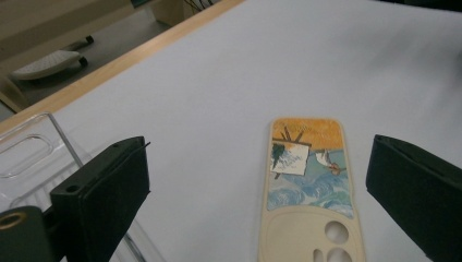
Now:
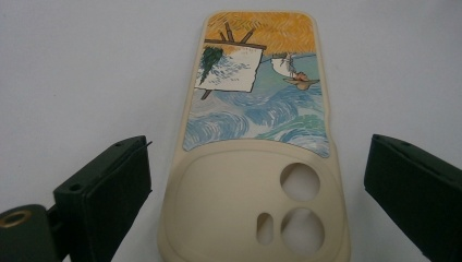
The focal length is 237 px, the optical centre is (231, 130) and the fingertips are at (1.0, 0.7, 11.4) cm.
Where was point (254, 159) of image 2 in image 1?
[309, 217]
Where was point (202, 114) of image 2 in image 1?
[276, 188]
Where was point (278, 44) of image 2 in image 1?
[319, 142]
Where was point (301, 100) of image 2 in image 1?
[335, 182]
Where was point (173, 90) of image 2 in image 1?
[255, 170]
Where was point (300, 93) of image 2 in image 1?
[334, 177]
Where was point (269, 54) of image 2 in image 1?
[313, 149]
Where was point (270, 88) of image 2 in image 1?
[316, 173]
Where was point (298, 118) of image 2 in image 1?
[333, 193]
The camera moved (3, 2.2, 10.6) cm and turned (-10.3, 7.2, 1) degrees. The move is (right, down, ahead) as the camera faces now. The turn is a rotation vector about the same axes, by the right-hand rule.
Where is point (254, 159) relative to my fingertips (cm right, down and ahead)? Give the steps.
Same point in image 1: (309, 217)
Lens distortion: small
Corrected for the turn = (309, 217) rotated by (10.3, -7.2, -1) degrees = (275, 168)
Shift in x = 275 - 254 = 21 px
Pixels from centre = 275 - 231 = 44 px
Depth = (focal length * move right - pixels from centre * move ahead) / shift = (237 * 3 - 44 * 10.6) / 21 = (711 - 466.4) / 21 = 244.6 / 21 = 11.6 cm
Right of the camera = (x - centre x) * depth / focal length = (254 - 231) * 11.6 / 237 = 1.1 cm
Down from the camera = (y - centre y) * depth / focal length = (159 - 130) * 11.6 / 237 = 1.4 cm
From the fingertips = (right, down, depth) - fingertips = (1.1, 1.4, 11.6) - (1.0, 0.7, 11.4) = (0.1, 0.7, 0.2) cm
Would closing now pinch that exact spot? yes
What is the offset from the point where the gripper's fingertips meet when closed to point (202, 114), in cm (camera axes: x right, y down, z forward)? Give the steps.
Same point in image 1: (276, 188)
Lens distortion: small
Corrected for the turn = (276, 188) rotated by (10.3, -7.2, -1) degrees = (245, 143)
Shift in x = 245 - 202 = 43 px
Pixels from centre = 245 - 231 = 14 px
Depth = (focal length * move right - pixels from centre * move ahead) / shift = (237 * 3 - 14 * 10.6) / 43 = (711 - 148.4) / 43 = 562.6 / 43 = 13.1 cm
Right of the camera = (x - centre x) * depth / focal length = (202 - 231) * 13.1 / 237 = -1.6 cm
Down from the camera = (y - centre y) * depth / focal length = (114 - 130) * 13.1 / 237 = -0.9 cm
From the fingertips = (right, down, depth) - fingertips = (-1.6, -0.9, 13.1) - (1.0, 0.7, 11.4) = (-2.6, -1.6, 1.7) cm
Would closing now pinch that exact spot? no
